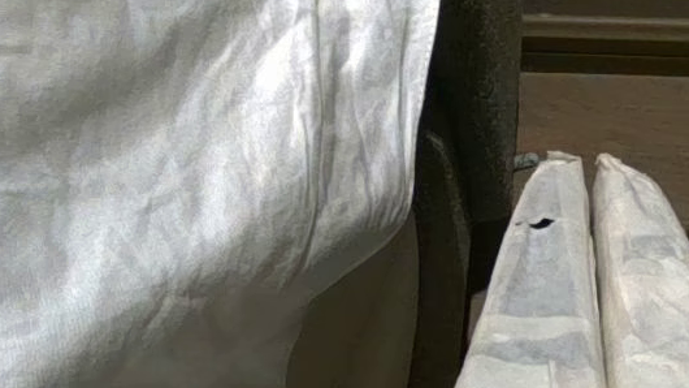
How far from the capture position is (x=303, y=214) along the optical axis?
8.25 inches

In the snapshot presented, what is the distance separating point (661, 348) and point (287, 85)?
14.2 centimetres

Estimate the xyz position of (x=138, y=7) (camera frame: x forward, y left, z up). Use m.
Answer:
(0.193, 0.042, 0.040)

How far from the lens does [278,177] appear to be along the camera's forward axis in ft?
0.673

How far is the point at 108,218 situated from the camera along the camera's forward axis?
7.02 inches

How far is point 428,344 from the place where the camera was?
0.481 metres

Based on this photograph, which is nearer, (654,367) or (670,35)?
(654,367)

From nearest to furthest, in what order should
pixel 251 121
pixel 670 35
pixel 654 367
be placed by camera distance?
1. pixel 654 367
2. pixel 251 121
3. pixel 670 35

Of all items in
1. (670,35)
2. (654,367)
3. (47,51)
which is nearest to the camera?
(654,367)

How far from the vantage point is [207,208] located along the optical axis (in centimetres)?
19.2

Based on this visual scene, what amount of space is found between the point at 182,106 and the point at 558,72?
76.5cm

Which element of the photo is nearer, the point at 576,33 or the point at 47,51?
the point at 47,51

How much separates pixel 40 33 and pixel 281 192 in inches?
2.36

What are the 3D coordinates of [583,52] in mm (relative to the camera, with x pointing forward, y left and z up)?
(879, -255, 152)

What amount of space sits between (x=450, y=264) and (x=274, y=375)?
0.912ft

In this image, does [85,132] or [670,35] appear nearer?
[85,132]

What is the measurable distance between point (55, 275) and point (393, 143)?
4.04 inches

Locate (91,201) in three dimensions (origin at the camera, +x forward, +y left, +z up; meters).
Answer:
(0.178, 0.048, -0.002)

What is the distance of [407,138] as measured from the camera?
0.243 m

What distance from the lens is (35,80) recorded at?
172mm

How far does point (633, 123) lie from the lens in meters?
0.865

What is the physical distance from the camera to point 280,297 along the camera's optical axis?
0.701 feet
